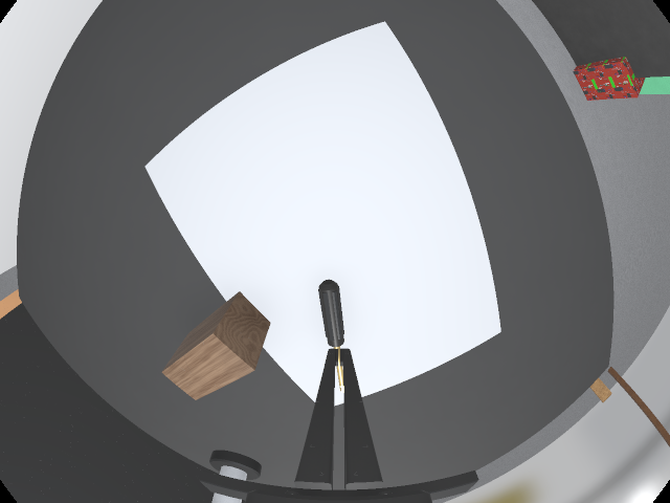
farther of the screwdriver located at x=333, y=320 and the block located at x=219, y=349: screwdriver
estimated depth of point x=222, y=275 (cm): 18.0
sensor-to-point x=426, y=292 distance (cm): 18.8
